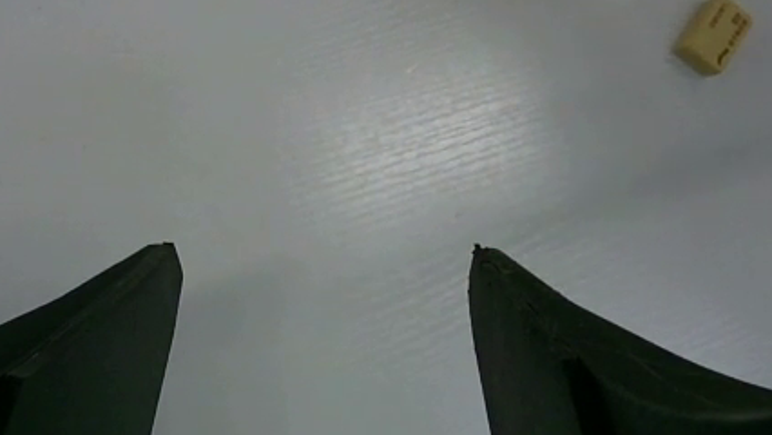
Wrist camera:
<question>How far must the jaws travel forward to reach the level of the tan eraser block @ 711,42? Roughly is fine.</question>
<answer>Approximately 7 inches.</answer>
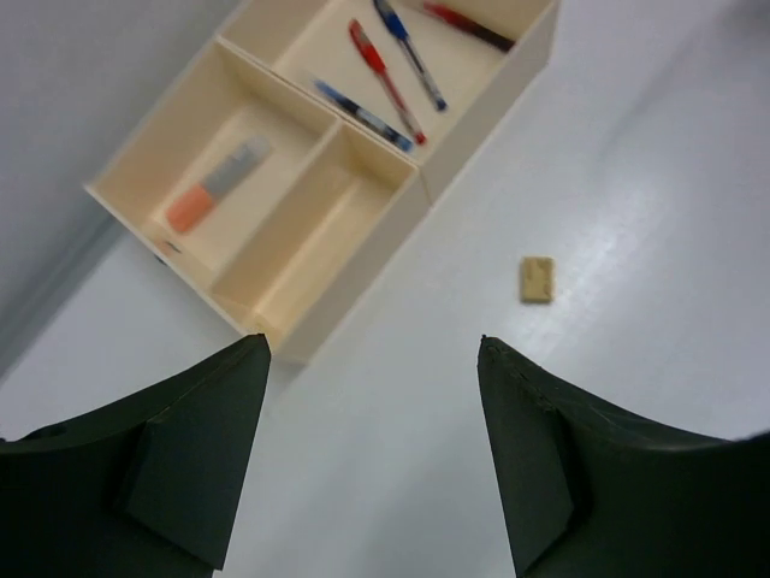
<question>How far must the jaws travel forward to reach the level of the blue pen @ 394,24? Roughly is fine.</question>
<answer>Approximately 15 inches.</answer>
